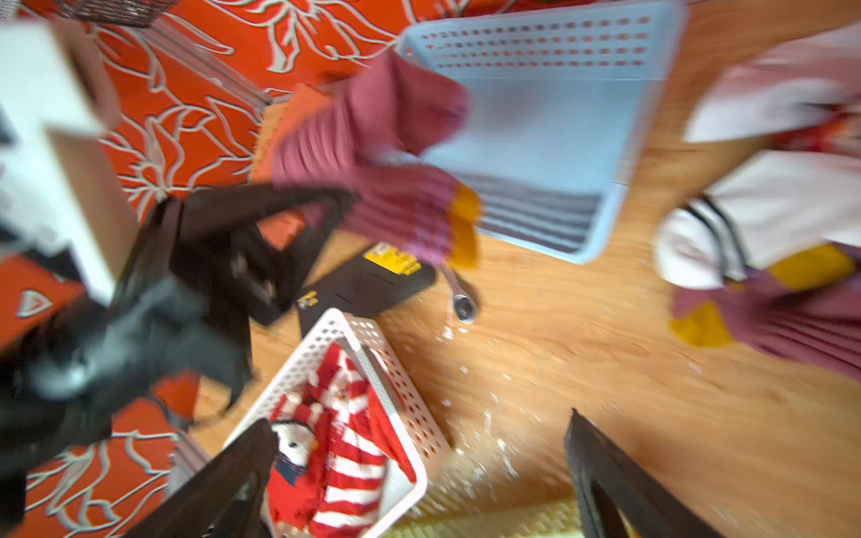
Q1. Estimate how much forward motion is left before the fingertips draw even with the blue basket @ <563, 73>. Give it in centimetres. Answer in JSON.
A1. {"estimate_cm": 33.6}

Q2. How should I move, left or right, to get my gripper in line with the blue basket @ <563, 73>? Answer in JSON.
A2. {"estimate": "right"}

